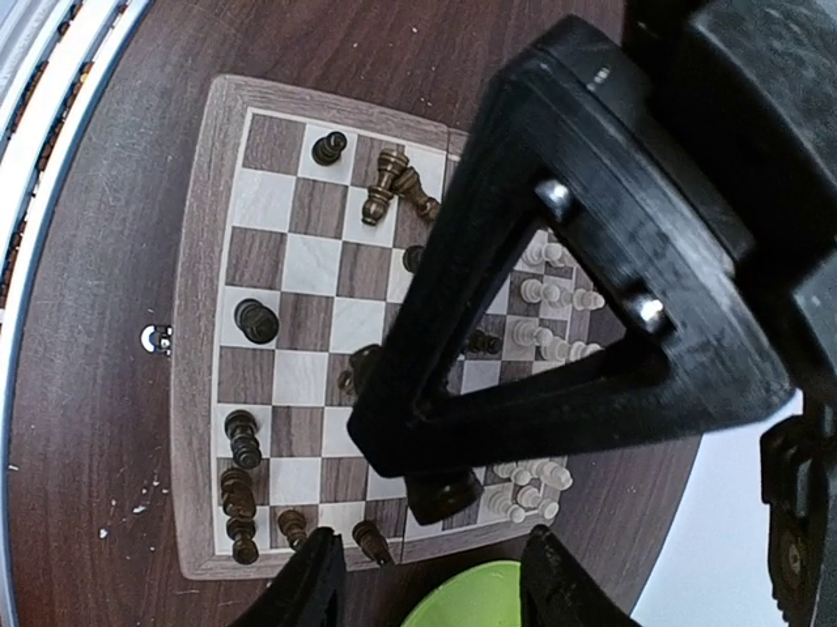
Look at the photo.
How much reach is still needed along the approach axis to get level with the small dark brown pawn seen at (368, 536) (mm)? No need to be exact.
103 mm

distance gripper fingertips→the board seen at (277, 235) (mm)? No need to be exact.
175 mm

In which lateral direction, left or right, does the small dark brown pawn seen at (368, 536) sit relative to the gripper?
Left

